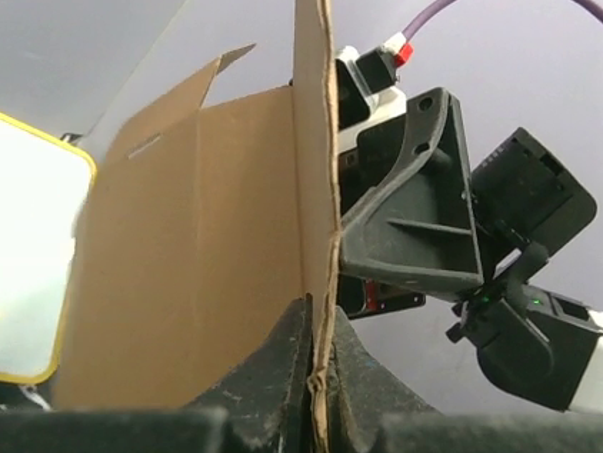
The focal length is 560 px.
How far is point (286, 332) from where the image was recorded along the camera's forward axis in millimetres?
118

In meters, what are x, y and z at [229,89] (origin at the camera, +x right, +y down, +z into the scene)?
(-0.097, -0.186, 0.772)

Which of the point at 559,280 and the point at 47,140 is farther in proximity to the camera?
the point at 559,280

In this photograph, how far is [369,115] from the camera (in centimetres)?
32.9

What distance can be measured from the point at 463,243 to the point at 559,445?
0.221 meters

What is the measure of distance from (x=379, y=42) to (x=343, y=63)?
402mm

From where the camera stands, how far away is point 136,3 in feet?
2.387

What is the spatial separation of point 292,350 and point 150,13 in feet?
2.452

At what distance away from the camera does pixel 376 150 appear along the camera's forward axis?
0.304 metres

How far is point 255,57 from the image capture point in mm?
754

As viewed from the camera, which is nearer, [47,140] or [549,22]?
[47,140]

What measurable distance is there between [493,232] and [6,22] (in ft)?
1.815

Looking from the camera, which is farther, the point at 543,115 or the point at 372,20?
the point at 372,20

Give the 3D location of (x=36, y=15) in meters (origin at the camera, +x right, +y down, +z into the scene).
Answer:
(-0.292, -0.233, 0.633)

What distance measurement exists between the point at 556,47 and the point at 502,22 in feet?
0.222

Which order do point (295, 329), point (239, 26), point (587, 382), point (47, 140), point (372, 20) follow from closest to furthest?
point (295, 329) → point (587, 382) → point (47, 140) → point (372, 20) → point (239, 26)

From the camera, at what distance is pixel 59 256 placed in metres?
0.484

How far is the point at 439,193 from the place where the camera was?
0.256 m

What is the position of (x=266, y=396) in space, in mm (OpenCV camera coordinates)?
(-5, 26, 84)

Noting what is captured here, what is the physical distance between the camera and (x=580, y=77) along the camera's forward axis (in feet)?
2.012

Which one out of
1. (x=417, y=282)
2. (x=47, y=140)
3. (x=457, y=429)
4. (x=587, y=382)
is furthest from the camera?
(x=47, y=140)

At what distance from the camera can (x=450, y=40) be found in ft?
2.164

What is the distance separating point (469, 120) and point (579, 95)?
12.2cm
